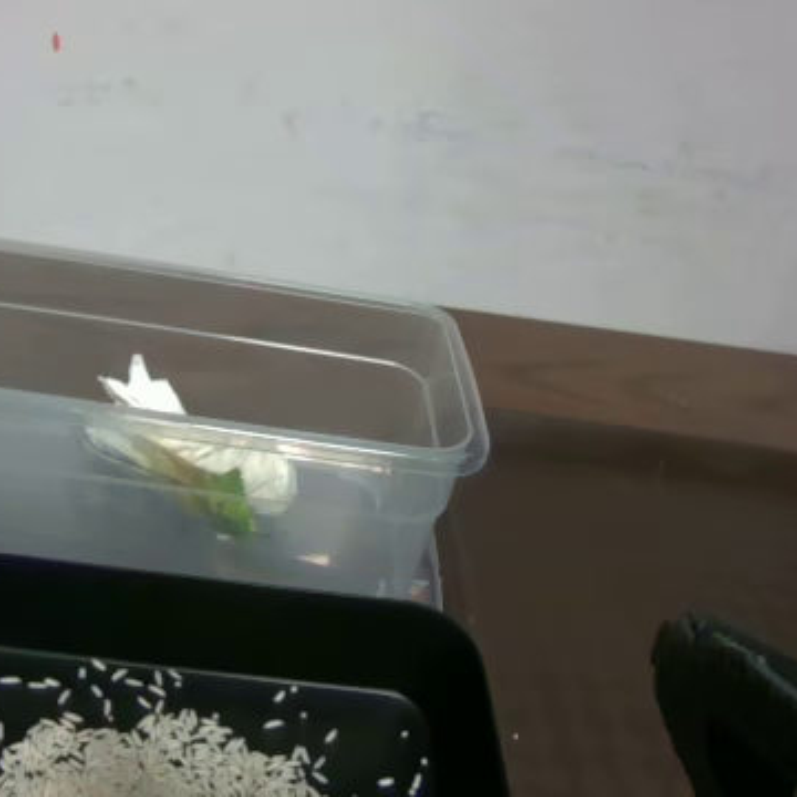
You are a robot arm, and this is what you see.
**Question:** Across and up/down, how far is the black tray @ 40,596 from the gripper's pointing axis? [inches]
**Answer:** left: 3.9 inches; down: 4.3 inches

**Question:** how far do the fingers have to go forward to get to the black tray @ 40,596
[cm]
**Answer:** 13.5 centimeters

